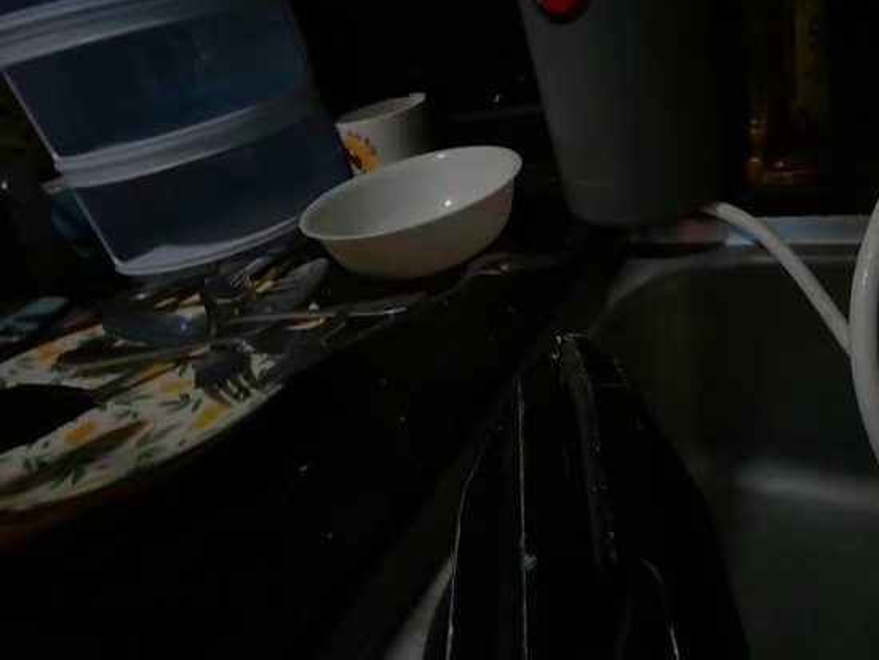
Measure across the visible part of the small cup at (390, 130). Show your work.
Real size ≈ 7.5 cm
Endpoints: (344, 146), (425, 118)
Apparent size = √((425 - 344)² + (146 - 118)²) = 86 px
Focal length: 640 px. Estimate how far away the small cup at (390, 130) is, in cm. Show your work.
Distance = focal length · real size / apparent size = 640 · 7.5 / 86 = 55.8 cm
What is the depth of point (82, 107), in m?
0.501
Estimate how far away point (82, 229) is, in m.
0.580
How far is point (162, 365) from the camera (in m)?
0.328
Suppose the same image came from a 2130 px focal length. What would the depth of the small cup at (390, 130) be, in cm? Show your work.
Distance = focal length · real size / apparent size = 2130 · 7.5 / 86 = 185.8 cm
